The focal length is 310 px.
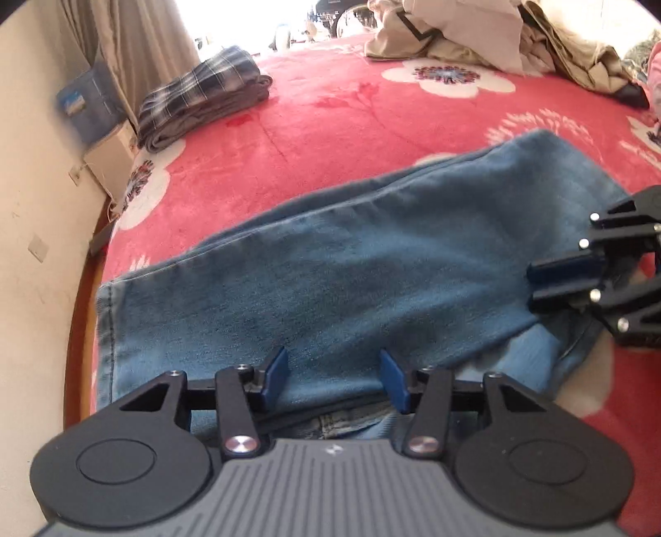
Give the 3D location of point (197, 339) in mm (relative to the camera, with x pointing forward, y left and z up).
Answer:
(167, 80, -33)

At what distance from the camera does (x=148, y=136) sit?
40.4 centimetres

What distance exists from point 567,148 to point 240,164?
364 millimetres

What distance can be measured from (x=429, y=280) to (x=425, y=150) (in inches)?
7.20

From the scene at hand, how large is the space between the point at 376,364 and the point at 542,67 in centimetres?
74.5

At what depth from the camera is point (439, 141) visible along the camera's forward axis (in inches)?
11.88

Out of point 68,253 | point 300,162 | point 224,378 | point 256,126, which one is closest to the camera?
point 224,378

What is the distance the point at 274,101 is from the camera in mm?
444

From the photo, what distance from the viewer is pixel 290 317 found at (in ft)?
0.571

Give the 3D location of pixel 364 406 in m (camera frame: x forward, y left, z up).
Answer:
(0.148, -0.016, -0.063)

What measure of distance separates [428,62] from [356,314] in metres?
0.600

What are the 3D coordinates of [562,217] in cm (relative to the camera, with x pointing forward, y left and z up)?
(18.9, -17.8, 5.1)

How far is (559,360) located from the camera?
142mm

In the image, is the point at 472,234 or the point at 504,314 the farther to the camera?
the point at 472,234

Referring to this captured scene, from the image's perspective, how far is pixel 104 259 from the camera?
1.087 metres

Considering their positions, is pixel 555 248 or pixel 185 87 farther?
pixel 185 87

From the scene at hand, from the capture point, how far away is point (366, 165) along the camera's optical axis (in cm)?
28.9

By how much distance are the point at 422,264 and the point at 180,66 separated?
178.1cm

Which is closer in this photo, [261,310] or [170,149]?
[261,310]

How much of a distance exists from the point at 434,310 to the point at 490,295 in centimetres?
4.0

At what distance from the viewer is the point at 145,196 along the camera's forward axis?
1.163ft

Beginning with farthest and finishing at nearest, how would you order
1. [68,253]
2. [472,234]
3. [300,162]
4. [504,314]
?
[68,253]
[300,162]
[472,234]
[504,314]

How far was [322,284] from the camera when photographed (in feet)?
0.599
